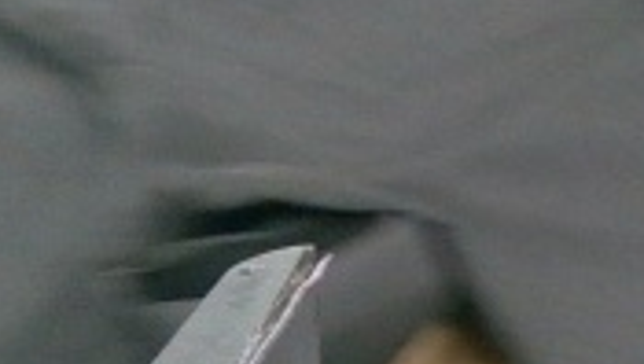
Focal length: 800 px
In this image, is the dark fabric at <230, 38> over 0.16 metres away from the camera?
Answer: Yes.
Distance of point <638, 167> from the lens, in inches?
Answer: 10.0 inches from the camera.
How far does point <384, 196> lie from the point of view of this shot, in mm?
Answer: Roughly 245 millimetres.
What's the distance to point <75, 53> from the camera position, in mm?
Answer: Approximately 278 millimetres.
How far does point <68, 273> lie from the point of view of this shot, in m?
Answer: Looks like 0.220 metres.
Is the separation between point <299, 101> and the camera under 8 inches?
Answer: No.
